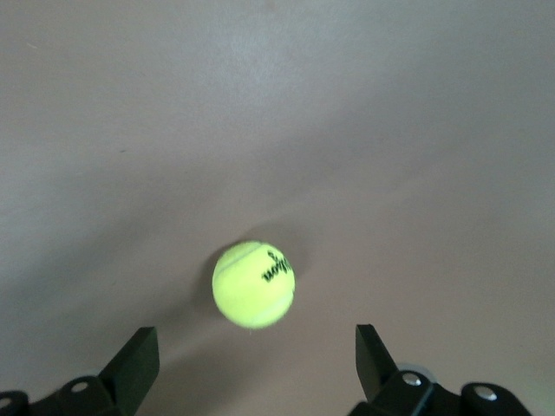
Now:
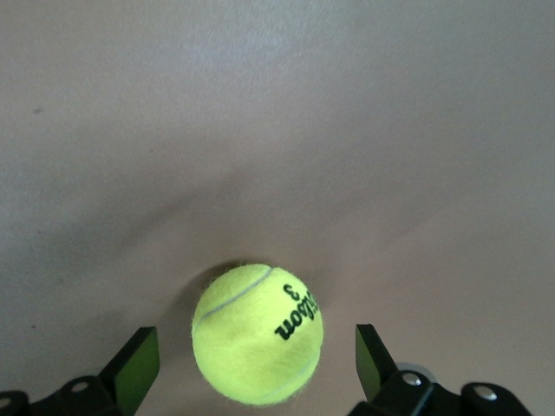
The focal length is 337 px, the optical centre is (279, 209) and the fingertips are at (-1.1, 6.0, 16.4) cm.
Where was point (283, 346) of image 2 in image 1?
[266, 285]
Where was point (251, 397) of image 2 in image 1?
[248, 317]
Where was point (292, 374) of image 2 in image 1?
[274, 303]
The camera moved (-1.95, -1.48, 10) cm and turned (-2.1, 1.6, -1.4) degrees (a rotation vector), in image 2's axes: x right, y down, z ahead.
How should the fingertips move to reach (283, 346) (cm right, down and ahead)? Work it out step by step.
Same point in image 1: (266, 285)
Lens distortion: small
Corrected for the turn = (266, 285) rotated by (2.1, -1.6, 1.4) degrees = (255, 272)
Shift in y = 272 - 346 = -74 px
Pixels from centre = 272 - 209 = 63 px
Depth = (focal length * move down - pixels from centre * move ahead) / shift = (337 * (-1.48) - 63 * 10) / (-74) = (-498.76 - 630) / (-74) = -1128.76 / (-74) = 15.3 cm
Right of the camera = (x - centre x) * depth / focal length = (283 - 279) * 15.3 / 337 = 0.2 cm
Down from the camera = (y - centre y) * depth / focal length = (346 - 209) * 15.3 / 337 = 6.2 cm
Offset = (right, down, depth) - fingertips = (0.2, 6.2, 15.3) - (-1.1, 6.0, 16.4) = (1.3, 0.2, -1.1) cm
Between the fingers? yes
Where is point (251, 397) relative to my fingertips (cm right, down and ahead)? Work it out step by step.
Same point in image 1: (248, 317)
Lens distortion: small
Corrected for the turn = (248, 317) rotated by (2.1, -1.6, 1.4) degrees = (236, 303)
Shift in y = 303 - 397 = -94 px
Pixels from centre = 303 - 209 = 94 px
Depth = (focal length * move down - pixels from centre * move ahead) / shift = (337 * (-1.48) - 94 * 10) / (-94) = (-498.76 - 940) / (-94) = -1438.76 / (-94) = 15.3 cm
Right of the camera = (x - centre x) * depth / focal length = (251 - 279) * 15.3 / 337 = -1.3 cm
Down from the camera = (y - centre y) * depth / focal length = (397 - 209) * 15.3 / 337 = 8.5 cm
Offset = (right, down, depth) - fingertips = (-1.3, 8.5, 15.3) - (-1.1, 6.0, 16.4) = (-0.2, 2.5, -1.1) cm
Between the fingers? no
